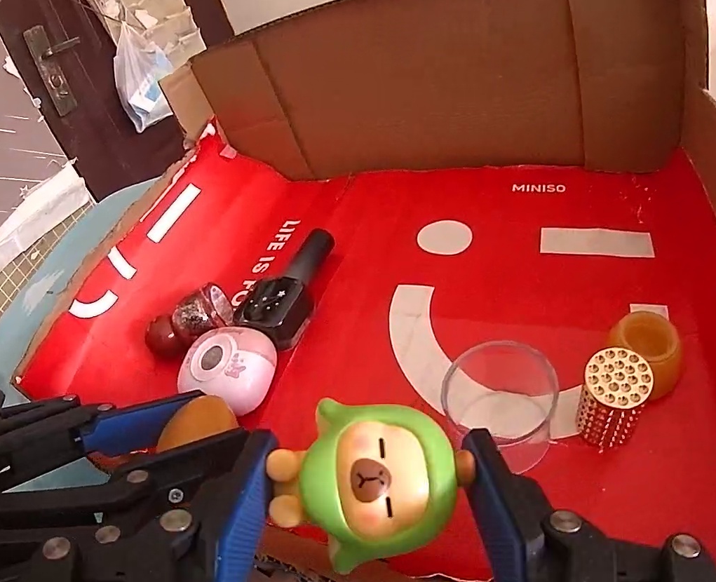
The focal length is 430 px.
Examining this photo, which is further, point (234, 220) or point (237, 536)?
point (234, 220)

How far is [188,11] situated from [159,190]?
3.867ft

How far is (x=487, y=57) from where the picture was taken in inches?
8.98

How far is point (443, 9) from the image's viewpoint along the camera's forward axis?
0.704 feet

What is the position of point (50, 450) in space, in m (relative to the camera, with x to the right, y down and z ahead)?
(-0.124, 0.060, 0.131)

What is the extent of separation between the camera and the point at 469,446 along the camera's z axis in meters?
0.104

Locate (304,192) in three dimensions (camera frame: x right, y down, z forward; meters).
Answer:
(-0.044, -0.081, 0.344)

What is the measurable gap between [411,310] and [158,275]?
0.182 metres

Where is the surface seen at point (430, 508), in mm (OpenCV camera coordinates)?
(17, 50, 89)

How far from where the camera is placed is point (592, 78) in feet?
0.681

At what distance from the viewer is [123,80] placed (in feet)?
2.975

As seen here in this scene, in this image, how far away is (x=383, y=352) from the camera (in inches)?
7.84

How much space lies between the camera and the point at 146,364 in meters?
0.242

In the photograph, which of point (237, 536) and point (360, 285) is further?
point (360, 285)

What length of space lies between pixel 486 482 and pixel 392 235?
190mm

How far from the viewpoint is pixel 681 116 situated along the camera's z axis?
195 mm

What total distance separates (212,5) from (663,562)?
163.7cm

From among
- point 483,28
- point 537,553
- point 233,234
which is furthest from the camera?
point 233,234

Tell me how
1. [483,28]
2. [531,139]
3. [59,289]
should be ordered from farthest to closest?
[59,289]
[531,139]
[483,28]

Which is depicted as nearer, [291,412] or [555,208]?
[291,412]

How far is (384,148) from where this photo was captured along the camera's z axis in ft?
1.007

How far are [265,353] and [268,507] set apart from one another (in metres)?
0.103

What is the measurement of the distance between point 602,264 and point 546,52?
0.130 metres
